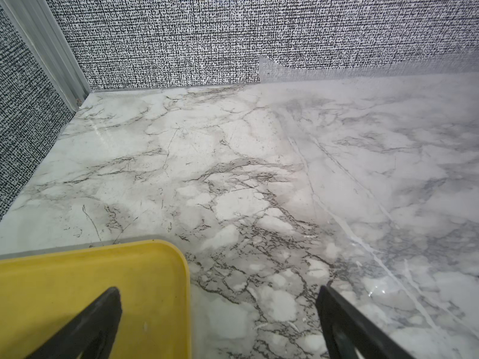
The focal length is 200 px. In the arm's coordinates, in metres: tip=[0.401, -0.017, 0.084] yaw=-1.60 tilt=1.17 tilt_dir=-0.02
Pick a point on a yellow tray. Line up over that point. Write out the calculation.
Yellow tray: pixel (61, 295)
Going straight down, the gripper lands at: (220, 321)
Error right in the image ≈ -0.132 m
Error up in the image ≈ 0.017 m
Image right, in the arm's axes = (cos(yaw), sin(yaw)) = (cos(-1.60), sin(-1.60)) = (-0.029, -1.000)
Image up, in the arm's axes = (-sin(yaw), cos(yaw)) = (1.000, -0.029)
Move = error right × image right + error up × image up = -0.132 × (-0.029, -1.000) + 0.017 × (1.000, -0.029) = (0.021, 0.132) m
Target = tip + move = (0.401, -0.017) + (0.021, 0.132) = (0.422, 0.115) m
Distance to move = √(0.021² + 0.132²) = 0.134 m
Lined up before moving (within 0.02 m)? 0.134 ≥ 0.02, so no
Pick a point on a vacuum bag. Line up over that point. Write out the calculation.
Vacuum bag: pixel (406, 191)
Going straight down, the gripper lands at: (220, 321)
Error right in the image ≈ 0.197 m
Error up in the image ≈ 0.106 m
Image right, in the arm's axes = (cos(yaw), sin(yaw)) = (cos(-1.60), sin(-1.60)) = (-0.029, -1.000)
Image up, in the arm's axes = (-sin(yaw), cos(yaw)) = (1.000, -0.029)
Move = error right × image right + error up × image up = 0.197 × (-0.029, -1.000) + 0.106 × (1.000, -0.029) = (0.100, -0.200) m
Target = tip + move = (0.401, -0.017) + (0.100, -0.200) = (0.501, -0.217) m
Distance to move = √(0.100² + (-0.200)²) = 0.224 m
Lined up before moving (within 0.02 m)? 0.224 ≥ 0.02, so no
